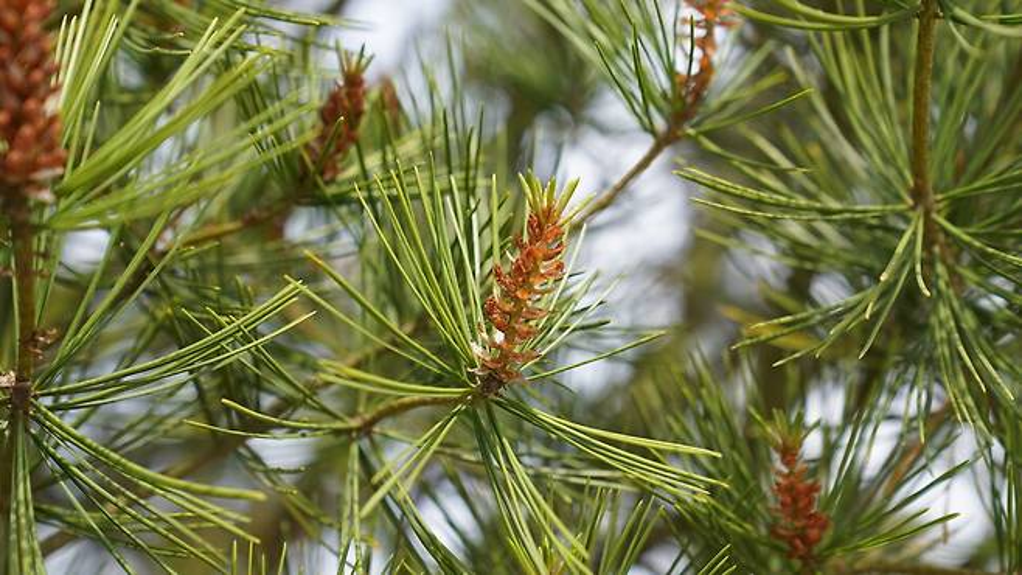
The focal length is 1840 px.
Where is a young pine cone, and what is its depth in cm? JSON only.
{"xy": [524, 286], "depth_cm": 39.0}
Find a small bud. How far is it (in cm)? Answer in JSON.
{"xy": [796, 502], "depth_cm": 46.1}
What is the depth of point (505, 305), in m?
0.391
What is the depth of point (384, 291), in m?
0.513
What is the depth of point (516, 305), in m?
0.390
